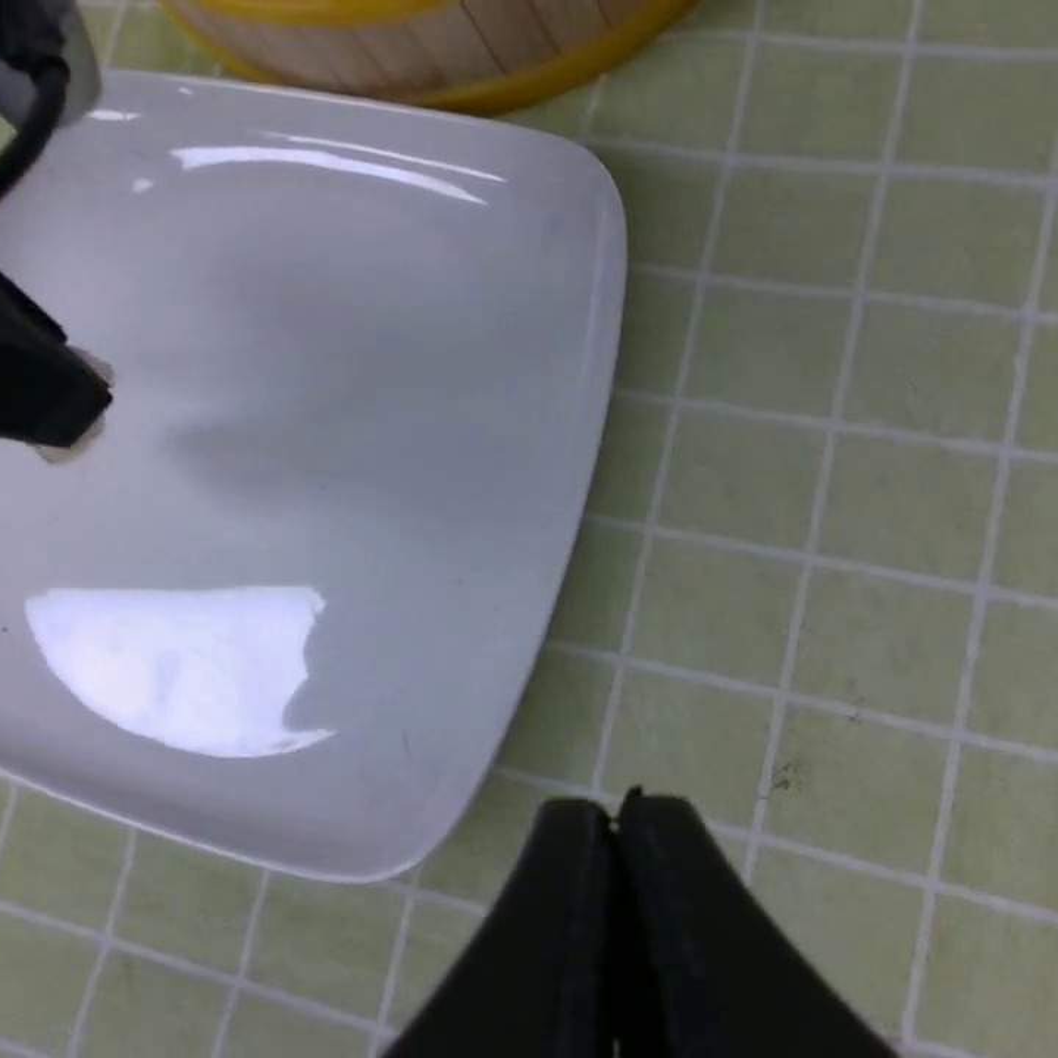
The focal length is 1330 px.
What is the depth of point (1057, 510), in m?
0.360
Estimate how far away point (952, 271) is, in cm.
38.1
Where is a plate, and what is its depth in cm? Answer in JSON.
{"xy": [306, 443], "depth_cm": 42.4}
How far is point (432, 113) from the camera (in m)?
0.415
